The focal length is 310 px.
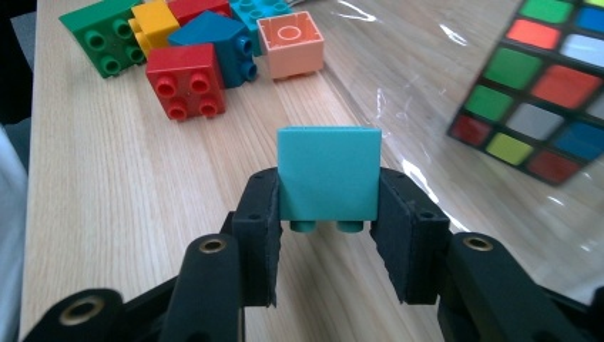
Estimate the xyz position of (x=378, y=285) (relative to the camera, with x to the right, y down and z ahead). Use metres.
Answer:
(0.030, 0.044, 0.120)

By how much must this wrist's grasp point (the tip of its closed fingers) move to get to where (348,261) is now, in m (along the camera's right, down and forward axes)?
(0.010, 0.030, 0.013)

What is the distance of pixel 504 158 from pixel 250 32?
0.153 metres

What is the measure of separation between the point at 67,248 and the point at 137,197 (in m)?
0.033

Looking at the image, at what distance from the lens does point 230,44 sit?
0.160 metres

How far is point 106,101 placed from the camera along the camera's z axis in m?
0.179

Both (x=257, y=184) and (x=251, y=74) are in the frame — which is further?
(x=251, y=74)

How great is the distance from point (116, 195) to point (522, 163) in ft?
0.623

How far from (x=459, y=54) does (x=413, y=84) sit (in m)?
0.045

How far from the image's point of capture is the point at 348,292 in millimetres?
118

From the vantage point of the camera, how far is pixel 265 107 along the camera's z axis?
6.85 inches

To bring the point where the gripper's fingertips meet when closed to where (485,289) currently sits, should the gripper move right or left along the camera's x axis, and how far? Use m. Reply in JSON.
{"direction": "right", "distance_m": 0.023}

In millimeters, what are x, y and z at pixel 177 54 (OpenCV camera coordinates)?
(-60, -56, 150)

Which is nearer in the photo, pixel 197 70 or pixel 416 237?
pixel 416 237

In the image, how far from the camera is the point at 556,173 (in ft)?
0.450

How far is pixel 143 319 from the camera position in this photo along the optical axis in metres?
0.060

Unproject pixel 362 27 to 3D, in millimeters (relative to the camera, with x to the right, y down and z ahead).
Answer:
(42, -100, 215)

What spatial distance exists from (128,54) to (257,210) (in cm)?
17.0

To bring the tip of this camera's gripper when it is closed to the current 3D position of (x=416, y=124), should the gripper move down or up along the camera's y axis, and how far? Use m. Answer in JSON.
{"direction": "up", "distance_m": 0.031}

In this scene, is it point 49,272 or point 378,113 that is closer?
point 49,272

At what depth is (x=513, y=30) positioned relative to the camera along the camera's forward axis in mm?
116

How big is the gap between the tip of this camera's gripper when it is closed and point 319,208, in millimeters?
20

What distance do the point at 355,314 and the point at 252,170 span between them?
0.255 ft

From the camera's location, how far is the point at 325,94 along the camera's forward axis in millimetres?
179

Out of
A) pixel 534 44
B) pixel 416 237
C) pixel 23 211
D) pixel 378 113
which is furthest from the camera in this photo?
pixel 23 211

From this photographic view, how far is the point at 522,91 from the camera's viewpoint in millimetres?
122

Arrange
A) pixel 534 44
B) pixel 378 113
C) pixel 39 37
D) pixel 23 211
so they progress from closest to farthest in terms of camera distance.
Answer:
pixel 534 44 < pixel 378 113 < pixel 23 211 < pixel 39 37
